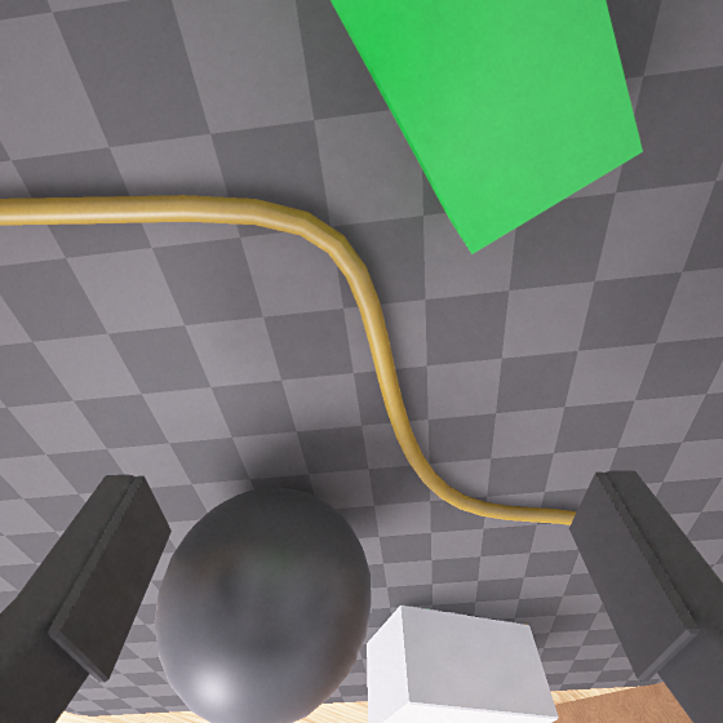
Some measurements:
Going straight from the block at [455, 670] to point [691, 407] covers 15.8 cm.
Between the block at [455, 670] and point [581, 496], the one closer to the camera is point [581, 496].
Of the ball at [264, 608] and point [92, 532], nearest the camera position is point [92, 532].
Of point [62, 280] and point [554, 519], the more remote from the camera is point [554, 519].
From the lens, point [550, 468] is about 14.9 cm away.
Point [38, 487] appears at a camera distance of 15.1 cm.
